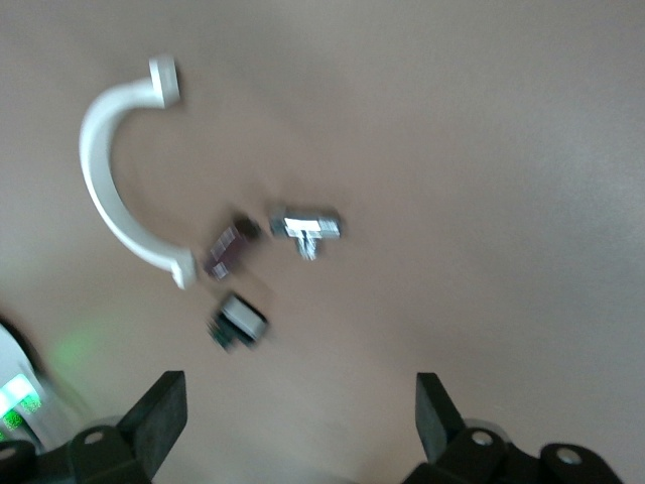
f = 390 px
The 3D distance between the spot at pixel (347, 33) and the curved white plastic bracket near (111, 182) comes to two hundred fifty-six millimetres.
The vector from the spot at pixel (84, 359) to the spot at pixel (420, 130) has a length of five hundred five millimetres.
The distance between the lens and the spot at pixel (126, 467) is eighty-six millimetres.
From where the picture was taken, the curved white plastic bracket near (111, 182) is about three hundred seventy millimetres away.
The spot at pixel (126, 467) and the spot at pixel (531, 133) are two hundred ninety-six millimetres apart.
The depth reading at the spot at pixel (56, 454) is one hundred five millimetres.
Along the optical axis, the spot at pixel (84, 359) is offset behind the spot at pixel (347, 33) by two hundred thirty-nine millimetres.
